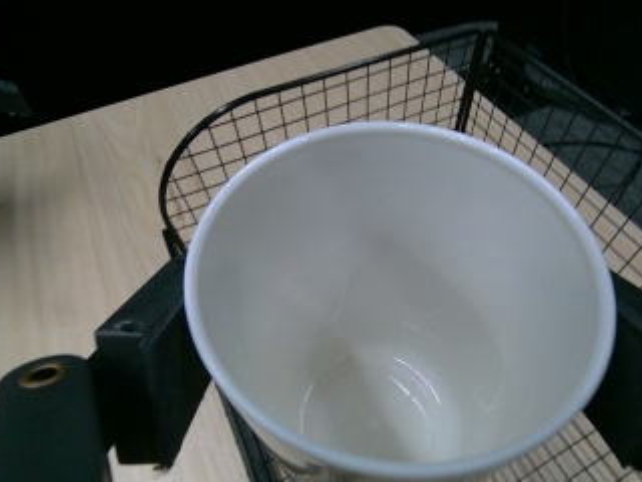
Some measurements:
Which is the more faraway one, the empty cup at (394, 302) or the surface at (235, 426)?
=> surface at (235, 426)
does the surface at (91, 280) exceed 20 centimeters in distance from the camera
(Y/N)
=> Y
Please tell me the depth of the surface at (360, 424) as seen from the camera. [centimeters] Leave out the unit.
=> 11.7
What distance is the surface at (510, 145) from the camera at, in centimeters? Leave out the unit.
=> 40.9
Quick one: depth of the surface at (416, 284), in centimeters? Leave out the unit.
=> 11.1
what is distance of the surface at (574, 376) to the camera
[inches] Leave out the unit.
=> 2.5
